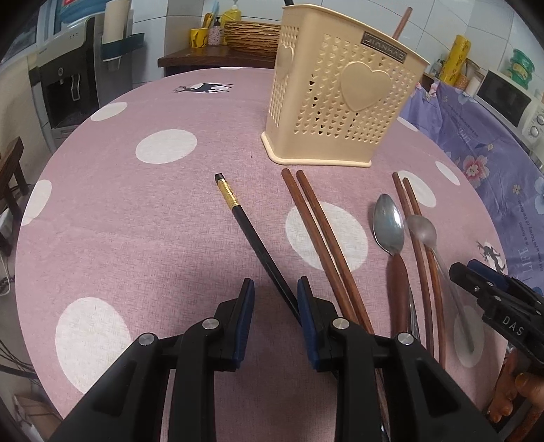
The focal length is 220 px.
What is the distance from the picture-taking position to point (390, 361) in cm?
5.7

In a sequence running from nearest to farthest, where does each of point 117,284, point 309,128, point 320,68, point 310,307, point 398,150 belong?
1. point 310,307
2. point 117,284
3. point 320,68
4. point 309,128
5. point 398,150

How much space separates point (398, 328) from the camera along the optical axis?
118 mm

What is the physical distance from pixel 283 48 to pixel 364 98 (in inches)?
3.35

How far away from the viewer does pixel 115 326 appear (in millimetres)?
94

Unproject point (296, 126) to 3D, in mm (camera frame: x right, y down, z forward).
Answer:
(22, -85, 181)

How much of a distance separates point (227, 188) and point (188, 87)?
29.3cm

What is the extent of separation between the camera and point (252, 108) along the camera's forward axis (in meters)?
0.286

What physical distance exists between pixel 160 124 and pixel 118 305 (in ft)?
0.731

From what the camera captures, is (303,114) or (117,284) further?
(303,114)

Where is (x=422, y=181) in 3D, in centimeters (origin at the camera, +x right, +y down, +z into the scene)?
(22.6, -6.2, 26.3)

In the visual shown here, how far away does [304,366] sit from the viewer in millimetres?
104

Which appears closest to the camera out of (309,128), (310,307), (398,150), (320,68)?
(310,307)

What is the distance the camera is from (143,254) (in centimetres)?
12.8

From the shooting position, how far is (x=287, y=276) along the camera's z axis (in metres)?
0.139

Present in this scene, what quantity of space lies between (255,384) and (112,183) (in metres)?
0.200

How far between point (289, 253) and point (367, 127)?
15.4 cm

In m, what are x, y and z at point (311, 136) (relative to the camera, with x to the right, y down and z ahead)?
(0.037, -0.081, 0.193)

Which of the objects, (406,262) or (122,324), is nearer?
(122,324)

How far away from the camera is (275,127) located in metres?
0.195

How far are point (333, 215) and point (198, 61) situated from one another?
0.753 m

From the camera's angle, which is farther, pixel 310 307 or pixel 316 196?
pixel 316 196

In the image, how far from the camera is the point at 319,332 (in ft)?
0.233
